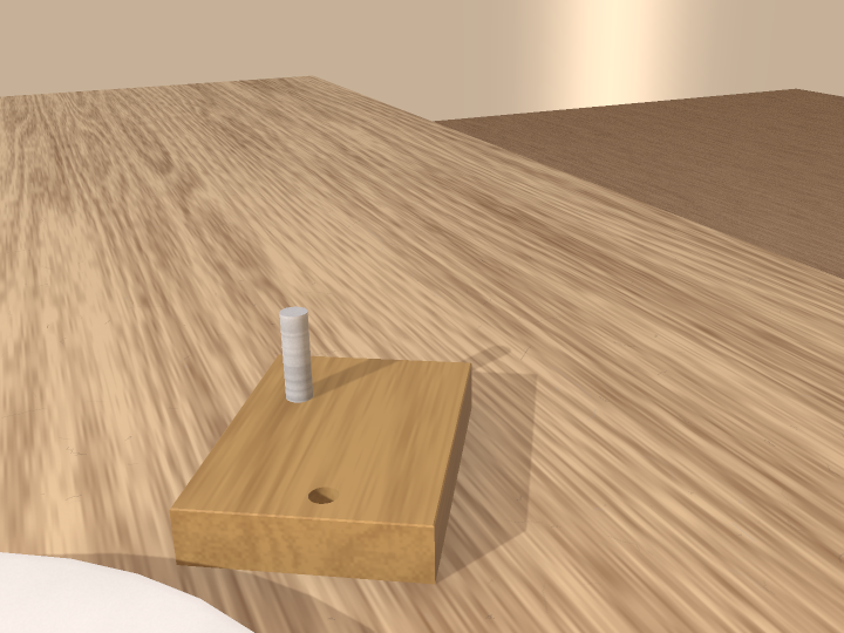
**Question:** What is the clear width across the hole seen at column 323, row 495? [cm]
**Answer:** About 1.0 cm

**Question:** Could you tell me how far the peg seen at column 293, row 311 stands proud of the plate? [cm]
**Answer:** About 3.6 cm

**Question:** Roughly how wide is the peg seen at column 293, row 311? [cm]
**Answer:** About 1.1 cm

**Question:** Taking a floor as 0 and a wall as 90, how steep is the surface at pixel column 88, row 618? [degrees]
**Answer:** About 16 deg

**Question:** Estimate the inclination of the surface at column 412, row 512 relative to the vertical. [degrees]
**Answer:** About 90 deg

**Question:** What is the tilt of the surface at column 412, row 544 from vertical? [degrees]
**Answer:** About 0 deg

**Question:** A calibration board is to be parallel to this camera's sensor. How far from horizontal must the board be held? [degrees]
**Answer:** About 69 deg

